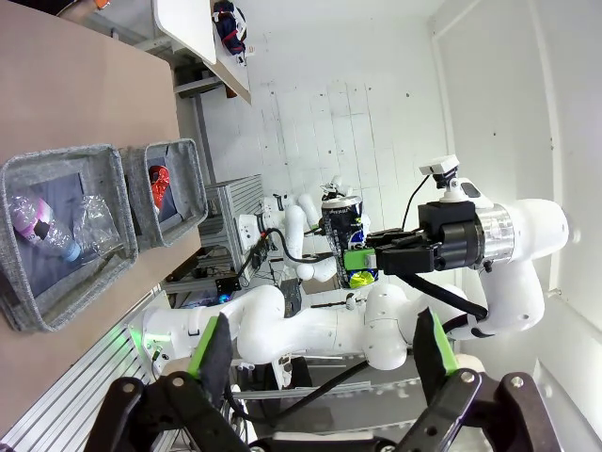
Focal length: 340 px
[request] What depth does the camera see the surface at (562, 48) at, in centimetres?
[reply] 135.2 centimeters.
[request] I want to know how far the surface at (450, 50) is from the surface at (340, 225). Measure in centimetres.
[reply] 341.7 centimeters.
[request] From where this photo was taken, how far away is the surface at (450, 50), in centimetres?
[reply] 290.0 centimeters.
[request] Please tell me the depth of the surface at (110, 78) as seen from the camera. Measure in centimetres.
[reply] 61.7 centimeters.
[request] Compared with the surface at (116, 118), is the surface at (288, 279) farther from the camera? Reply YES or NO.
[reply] YES.
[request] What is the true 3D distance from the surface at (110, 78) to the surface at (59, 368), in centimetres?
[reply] 59.3 centimeters.
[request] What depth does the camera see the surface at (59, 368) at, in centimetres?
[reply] 39.8 centimeters.
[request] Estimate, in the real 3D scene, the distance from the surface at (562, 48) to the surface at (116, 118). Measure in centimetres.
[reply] 221.1 centimeters.
